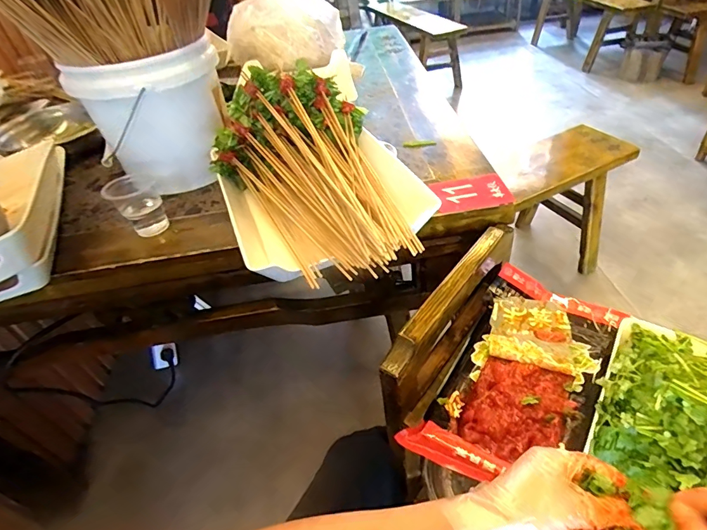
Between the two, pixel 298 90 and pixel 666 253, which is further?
pixel 666 253

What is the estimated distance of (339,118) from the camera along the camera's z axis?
2.121ft

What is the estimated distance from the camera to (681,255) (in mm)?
1364

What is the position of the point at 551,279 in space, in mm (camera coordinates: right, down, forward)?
(734, 54, 1480)

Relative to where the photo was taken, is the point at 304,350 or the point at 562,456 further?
the point at 304,350

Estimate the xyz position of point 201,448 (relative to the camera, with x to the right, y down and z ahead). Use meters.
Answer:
(-0.460, 0.565, 1.337)

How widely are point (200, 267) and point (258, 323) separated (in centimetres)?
13.2

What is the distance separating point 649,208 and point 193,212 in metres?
1.755

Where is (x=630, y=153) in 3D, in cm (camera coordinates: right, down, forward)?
(86.4, -34.9, 122.7)

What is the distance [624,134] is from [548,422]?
7.207 feet

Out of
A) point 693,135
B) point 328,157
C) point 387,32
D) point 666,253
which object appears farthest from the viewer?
point 693,135

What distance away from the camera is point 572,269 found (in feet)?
4.754

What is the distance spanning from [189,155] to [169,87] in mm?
249

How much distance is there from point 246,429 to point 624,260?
4.543 feet

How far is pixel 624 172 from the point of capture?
1845mm

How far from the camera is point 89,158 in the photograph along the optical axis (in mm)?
1147

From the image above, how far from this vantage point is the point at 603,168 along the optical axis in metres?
1.177

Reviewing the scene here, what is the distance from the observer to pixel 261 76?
57.4cm

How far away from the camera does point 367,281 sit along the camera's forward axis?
687 millimetres

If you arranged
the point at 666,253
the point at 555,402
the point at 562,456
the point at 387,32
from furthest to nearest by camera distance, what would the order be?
the point at 666,253
the point at 387,32
the point at 555,402
the point at 562,456

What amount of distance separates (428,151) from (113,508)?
135.6cm

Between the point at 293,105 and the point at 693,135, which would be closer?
the point at 293,105

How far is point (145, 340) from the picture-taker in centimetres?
78.9
